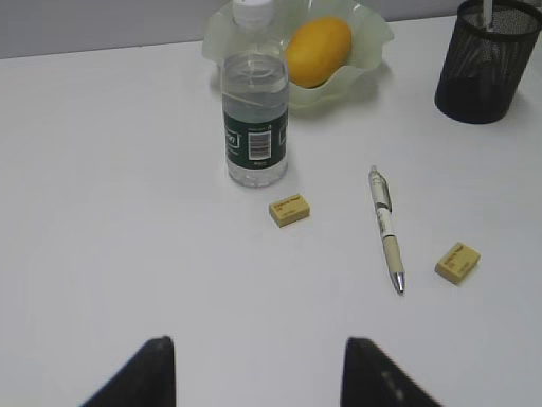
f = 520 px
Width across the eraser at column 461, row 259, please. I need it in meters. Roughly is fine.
My estimate is 0.02 m.
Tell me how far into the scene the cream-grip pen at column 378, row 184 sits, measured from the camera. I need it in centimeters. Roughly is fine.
Somewhere near 49 cm.
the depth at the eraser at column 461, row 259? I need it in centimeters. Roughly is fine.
Around 42 cm.
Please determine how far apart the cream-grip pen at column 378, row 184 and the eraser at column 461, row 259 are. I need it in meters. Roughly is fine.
About 0.10 m apart.
